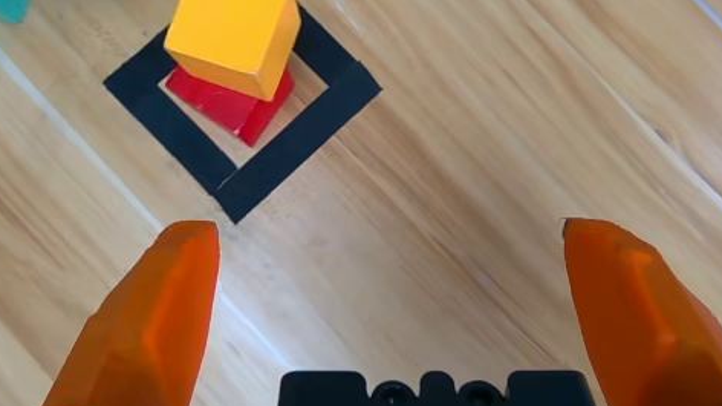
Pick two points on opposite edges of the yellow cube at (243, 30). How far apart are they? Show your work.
Physical span ~ 4.8 cm
Opposite edges: (177, 7), (290, 47)
Span in the image = sqrt((290 - 177)**2 + (47 - 7)**2) = 120 px
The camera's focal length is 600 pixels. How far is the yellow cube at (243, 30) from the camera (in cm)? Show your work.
Depth = focal length * physical span / span in the image = 600 * 4.8 / 120 = 24.0 cm
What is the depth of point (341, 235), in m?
0.304
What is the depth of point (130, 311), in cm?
10.7
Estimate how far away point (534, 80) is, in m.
0.311
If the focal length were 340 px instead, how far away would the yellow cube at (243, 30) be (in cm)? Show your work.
Depth = focal length * physical span / span in the image = 340 * 4.8 / 120 = 13.6 cm
